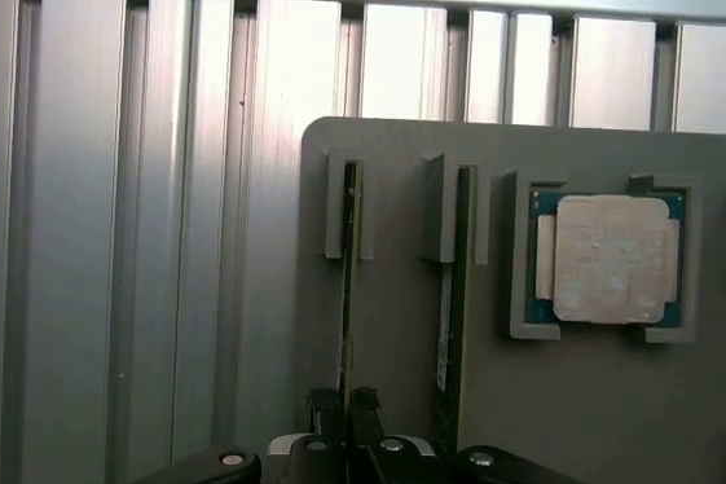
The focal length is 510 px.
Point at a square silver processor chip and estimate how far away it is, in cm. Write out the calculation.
Pixel: (615, 250)
Opposite edges: (615, 196), (615, 322)
Span in pixels = 322 - 196 = 126 px
Physical span ≈ 4.3 cm
Depth = focal length * physical span / span in pixels = 510 * 4.3 / 126 = 17.4 cm
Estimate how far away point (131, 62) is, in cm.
19.1
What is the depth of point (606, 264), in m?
0.17
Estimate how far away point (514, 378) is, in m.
0.18
